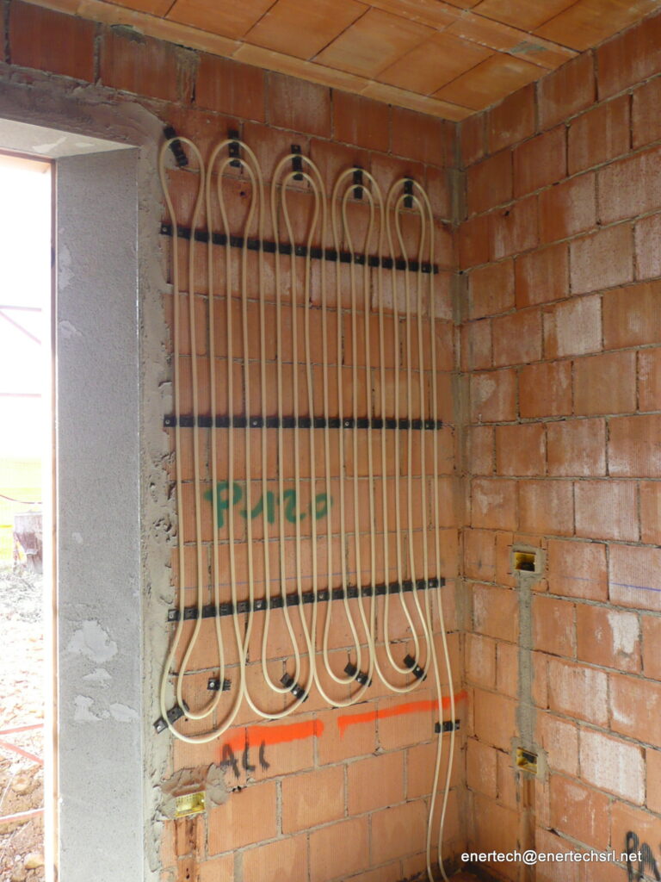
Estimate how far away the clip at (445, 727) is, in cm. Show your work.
Opposite edges: (434, 728), (459, 725)
Physical span ≈ 9.9 cm
Span in the image = √((459 - 434)² + (728 - 725)²) = 25 px
Focal length ≈ 710 px
Distance = focal length × physical span / span in the image = 710 × 9.9 / 25 = 281.2 cm
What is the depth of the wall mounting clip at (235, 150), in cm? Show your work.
Opposite edges: (233, 128), (235, 168)
Physical span ≈ 13.5 cm
Span in the image = √((235 - 233)² + (168 - 128)²) = 40 px
Distance = focal length × physical span / span in the image = 710 × 13.5 / 40 = 239.6 cm
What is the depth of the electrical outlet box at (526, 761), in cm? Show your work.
Opposite edges: (517, 748), (535, 774)
Physical span ≈ 11.6 cm
Span in the image = √((535 - 517)² + (774 - 748)²) = 32 px
Distance = focal length × physical span / span in the image = 710 × 11.6 / 32 = 257.4 cm
